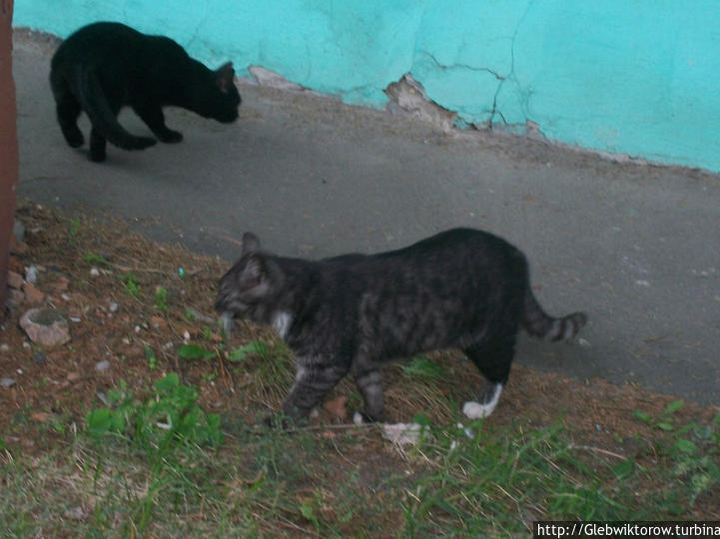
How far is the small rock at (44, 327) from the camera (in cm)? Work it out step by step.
Edge pixels: (19, 326), (69, 326)
Real span ≈ 19.8 cm
Span in the image = 69 - 19 = 50 px
Focal length ≈ 920 px
Distance = focal length · real span / span in the image = 920 · 19.8 / 50 = 364.3 cm
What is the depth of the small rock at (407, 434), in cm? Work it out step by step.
Edge pixels: (381, 435), (427, 432)
Real span ≈ 16.3 cm
Span in the image = √((427 - 381)² + (435 - 432)²) = 46 px
Distance = focal length · real span / span in the image = 920 · 16.3 / 46 = 326.0 cm
